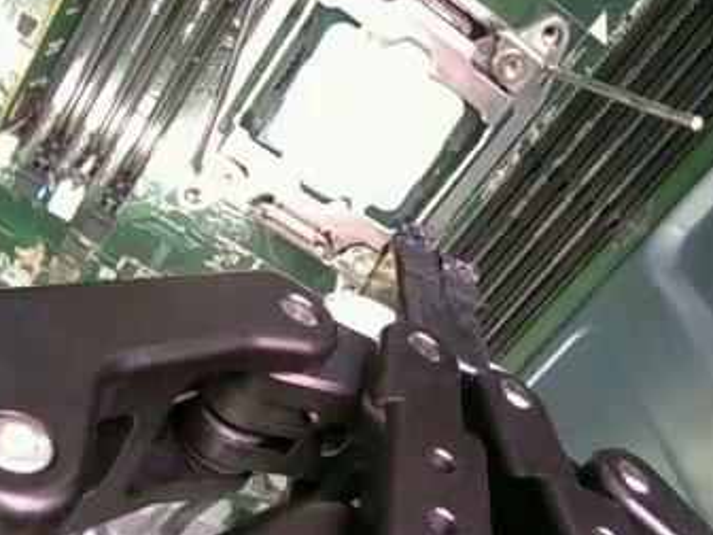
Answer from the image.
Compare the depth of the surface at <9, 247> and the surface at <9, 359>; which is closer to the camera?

the surface at <9, 359>

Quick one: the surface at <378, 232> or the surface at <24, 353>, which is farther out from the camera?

the surface at <378, 232>

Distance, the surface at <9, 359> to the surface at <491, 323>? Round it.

20 centimetres

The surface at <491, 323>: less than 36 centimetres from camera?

yes

